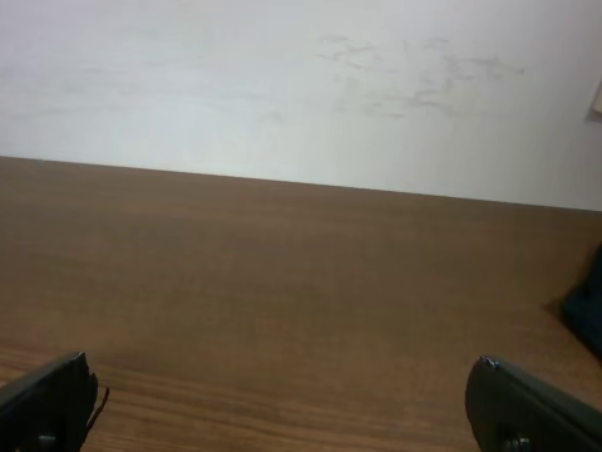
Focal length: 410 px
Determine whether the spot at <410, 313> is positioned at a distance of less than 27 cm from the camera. No.
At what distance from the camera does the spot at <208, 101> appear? 57.9 cm.
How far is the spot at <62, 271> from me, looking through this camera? 39.6 cm.
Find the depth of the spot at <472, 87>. 54.5 cm.
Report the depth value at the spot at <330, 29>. 52.5 cm.
